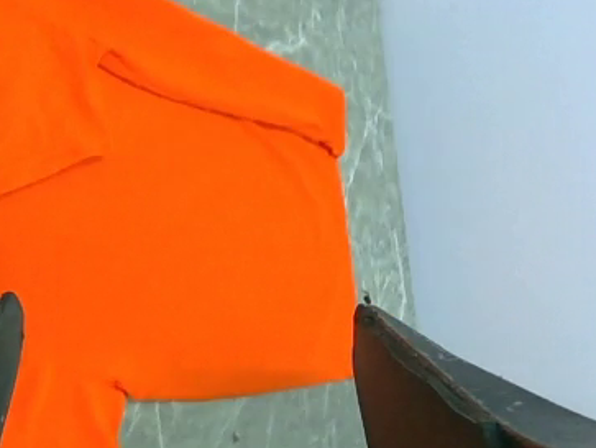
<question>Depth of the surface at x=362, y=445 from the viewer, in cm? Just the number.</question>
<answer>71.4</answer>
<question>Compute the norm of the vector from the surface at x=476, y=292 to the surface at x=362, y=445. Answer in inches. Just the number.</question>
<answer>11.7</answer>
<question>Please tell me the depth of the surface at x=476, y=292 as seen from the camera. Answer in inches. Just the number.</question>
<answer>35.6</answer>
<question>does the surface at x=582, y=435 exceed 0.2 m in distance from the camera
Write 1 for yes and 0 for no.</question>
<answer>0</answer>
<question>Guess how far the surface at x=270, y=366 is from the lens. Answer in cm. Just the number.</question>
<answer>58.7</answer>
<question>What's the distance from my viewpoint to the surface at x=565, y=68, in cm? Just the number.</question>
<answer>89.4</answer>
